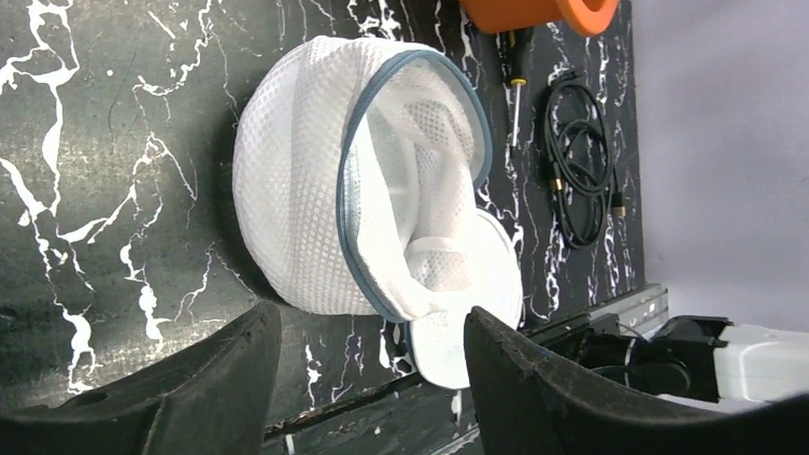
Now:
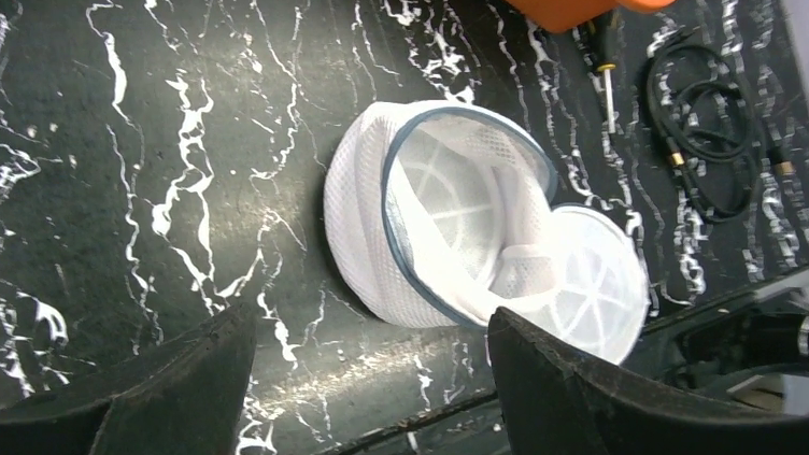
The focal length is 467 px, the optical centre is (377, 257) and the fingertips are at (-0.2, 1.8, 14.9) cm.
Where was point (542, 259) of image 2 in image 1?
[460, 255]
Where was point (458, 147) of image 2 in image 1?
[393, 118]
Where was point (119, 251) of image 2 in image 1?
out of view
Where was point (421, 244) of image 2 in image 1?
[370, 212]
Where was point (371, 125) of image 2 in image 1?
[335, 52]
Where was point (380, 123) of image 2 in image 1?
[353, 50]
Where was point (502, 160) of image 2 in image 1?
[437, 142]
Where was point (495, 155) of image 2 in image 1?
[431, 134]
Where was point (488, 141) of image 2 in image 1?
[428, 118]
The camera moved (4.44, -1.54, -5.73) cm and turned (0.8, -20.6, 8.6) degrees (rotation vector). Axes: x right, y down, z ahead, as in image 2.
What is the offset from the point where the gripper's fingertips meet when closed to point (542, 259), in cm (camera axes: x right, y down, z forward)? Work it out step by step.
Match in image 1: (460, 255)
Lens distortion: small
Corrected for the turn = (460, 255) rotated by (-0.8, 20.6, -8.6) degrees = (652, 234)
Parallax in x = 652 - 542 = 110 px
Pixels from centre = 652 - 377 = 275 px
Depth = (focal length · move right - pixels from centre · move ahead) / parallax = (467 · 4.44 - 275 · (-5.73)) / 110 = (2073.48 - (-1575.75)) / 110 = 3649.23 / 110 = 33.2 cm
Right of the camera = (x - centre x) · depth / focal length = (542 - 377) · 33.2 / 467 = 11.7 cm
Down from the camera = (y - centre y) · depth / focal length = (259 - 257) · 33.2 / 467 = 0.1 cm
From the fingertips = (right, down, depth) - fingertips = (11.7, 0.1, 33.2) - (-0.2, 1.8, 14.9) = (11.9, -1.7, 18.3) cm
Between the fingers? no
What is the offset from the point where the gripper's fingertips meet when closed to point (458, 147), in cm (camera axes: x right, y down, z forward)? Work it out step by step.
Match in image 1: (393, 118)
Lens distortion: small
Corrected for the turn = (393, 118) rotated by (-0.8, 20.6, -8.6) degrees = (547, 101)
Parallax in x = 547 - 458 = 89 px
Pixels from centre = 547 - 377 = 170 px
Depth = (focal length · move right - pixels from centre · move ahead) / parallax = (467 · 4.44 - 170 · (-5.73)) / 89 = (2073.48 - (-974.1)) / 89 = 3047.58 / 89 = 34.2 cm
Right of the camera = (x - centre x) · depth / focal length = (458 - 377) · 34.2 / 467 = 5.9 cm
Down from the camera = (y - centre y) · depth / focal length = (147 - 257) · 34.2 / 467 = -8.1 cm
From the fingertips = (right, down, depth) - fingertips = (5.9, -8.1, 34.2) - (-0.2, 1.8, 14.9) = (6.1, -9.9, 19.3) cm
Between the fingers? no
